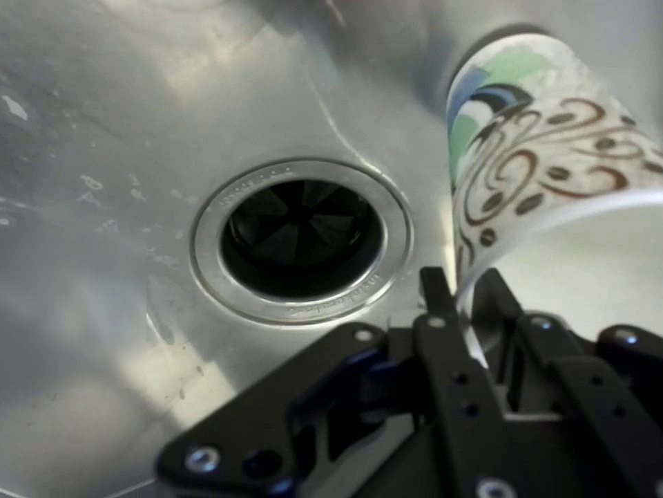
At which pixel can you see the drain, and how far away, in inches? (x=301, y=239), 12.1 inches
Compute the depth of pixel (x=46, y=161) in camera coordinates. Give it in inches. 8.7 inches.
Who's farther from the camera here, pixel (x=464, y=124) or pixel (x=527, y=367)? Pixel (x=464, y=124).
